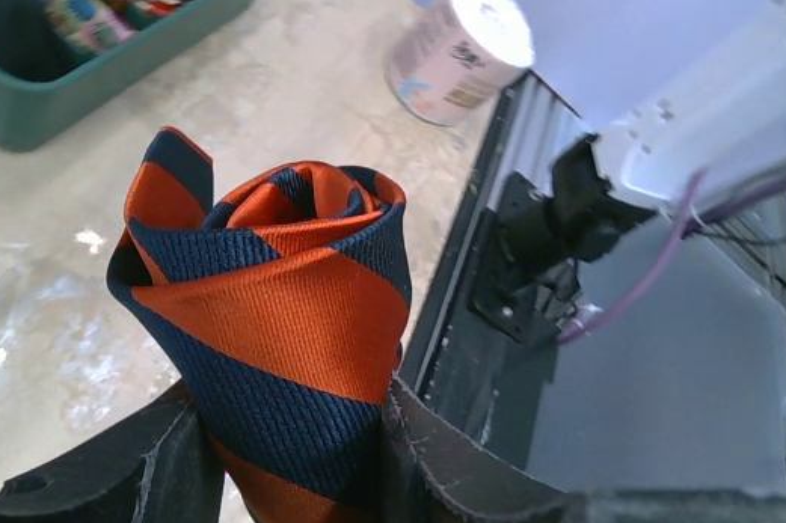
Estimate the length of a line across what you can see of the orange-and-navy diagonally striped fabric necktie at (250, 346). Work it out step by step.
Actual size ≈ 4.6 cm
Edge pixels: (151, 333), (393, 366)
Apparent size = √((393 − 151)² + (366 − 333)²) = 244 px
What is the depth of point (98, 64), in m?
0.344
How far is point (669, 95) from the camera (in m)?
0.420
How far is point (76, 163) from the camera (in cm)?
40.0
